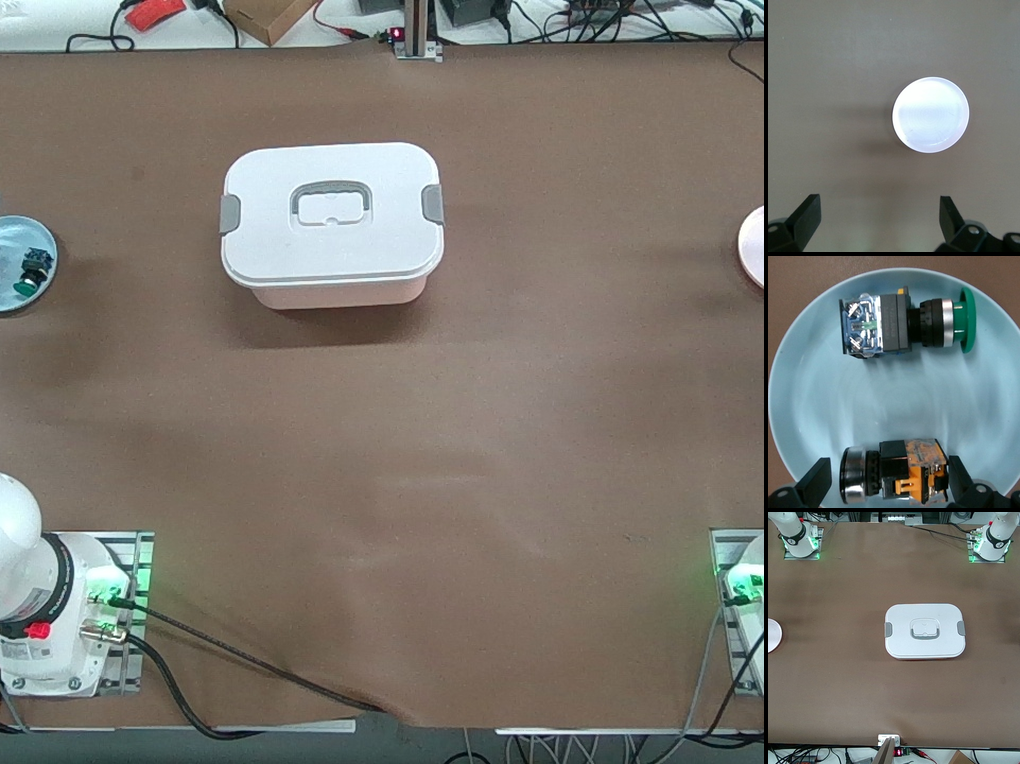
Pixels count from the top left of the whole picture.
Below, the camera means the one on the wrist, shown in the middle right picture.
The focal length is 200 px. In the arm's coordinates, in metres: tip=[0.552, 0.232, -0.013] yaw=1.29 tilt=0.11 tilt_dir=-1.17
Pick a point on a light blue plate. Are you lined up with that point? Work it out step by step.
Light blue plate: pixel (812, 403)
Spot straight below the gripper: (890, 461)
Offset right in the picture ≈ -0.059 m
Offset up in the picture ≈ 0.050 m
Picture right, in the arm's axes = (cos(yaw), sin(yaw)) = (cos(1.29), sin(1.29)) = (0.277, 0.961)
Picture up, in the arm's axes = (-sin(yaw), cos(yaw)) = (-0.961, 0.277)
Move = offset right × picture right + offset up × picture up = -0.059 × (0.277, 0.961) + 0.050 × (-0.961, 0.277) = (-0.064, -0.043) m
Target = tip + move = (0.552, 0.232) + (-0.064, -0.043) = (0.488, 0.189) m
Length of the move = √((-0.064)² + (-0.043)²) = 0.077 m
Lined up (within 0.02 m)? 0.077 ≥ 0.02, so no
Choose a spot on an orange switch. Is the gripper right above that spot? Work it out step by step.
Orange switch: pixel (907, 471)
Spot straight below the gripper: (890, 461)
Offset right in the picture ≈ 0.016 m
Offset up in the picture ≈ 0.014 m (measured in the arm's xy plane; from this camera angle, the point appears below the landing spot)
Picture right, in the arm's axes = (cos(yaw), sin(yaw)) = (cos(1.29), sin(1.29)) = (0.277, 0.961)
Picture up, in the arm's axes = (-sin(yaw), cos(yaw)) = (-0.961, 0.277)
Move = offset right × picture right + offset up × picture up = 0.016 × (0.277, 0.961) + 0.014 × (-0.961, 0.277) = (-0.009, 0.019) m
Target = tip + move = (0.552, 0.232) + (-0.009, 0.019) = (0.543, 0.251) m
Length of the move = √((-0.009)² + 0.019²) = 0.021 m
Lined up (within 0.02 m)? 0.021 ≥ 0.02, so no
